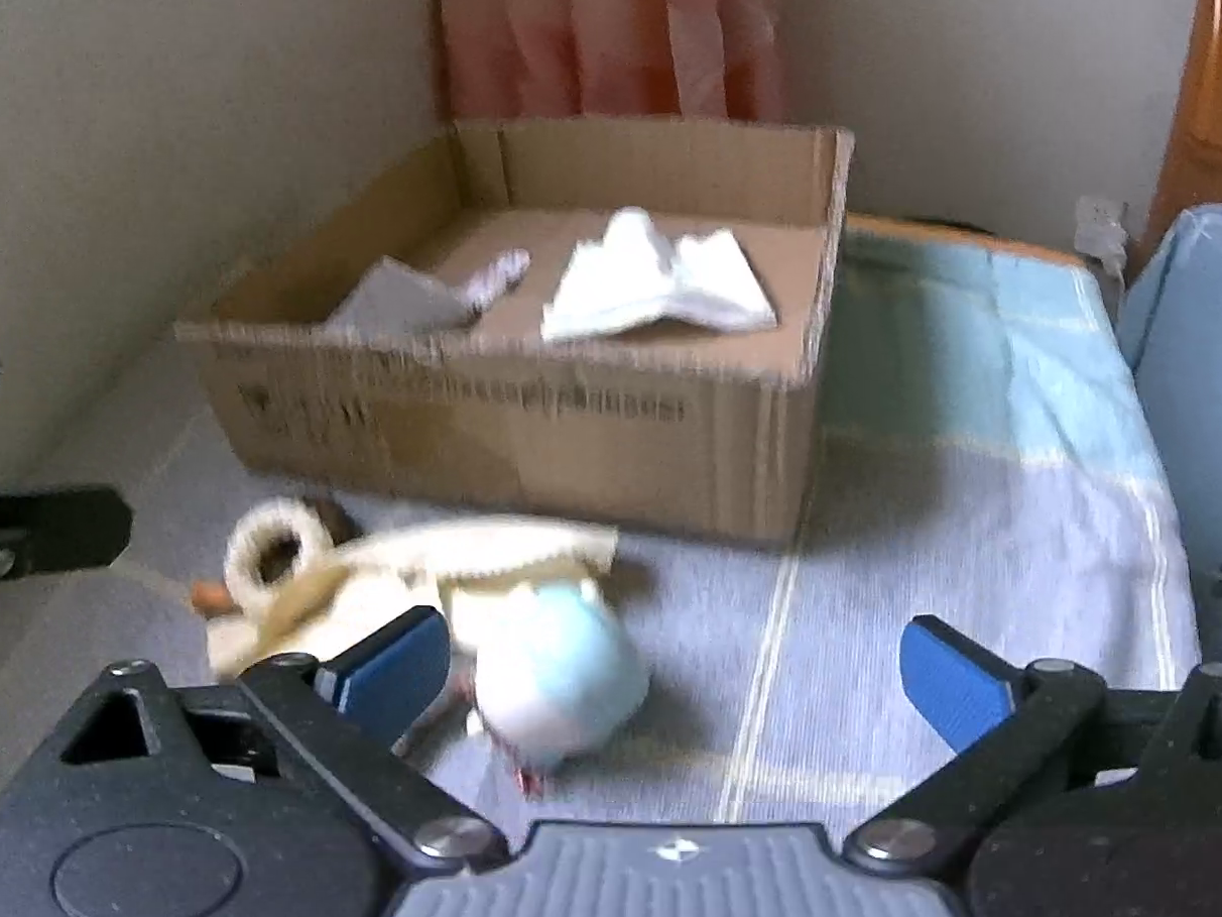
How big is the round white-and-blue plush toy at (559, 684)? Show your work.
Physical size ~ 4.8 cm
Edge pixels: (505, 606), (601, 745)
Size in the image = sqrt((601 - 505)**2 + (745 - 606)**2) = 169 px
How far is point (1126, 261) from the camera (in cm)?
102.0
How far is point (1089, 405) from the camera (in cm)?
32.3
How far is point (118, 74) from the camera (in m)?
0.332
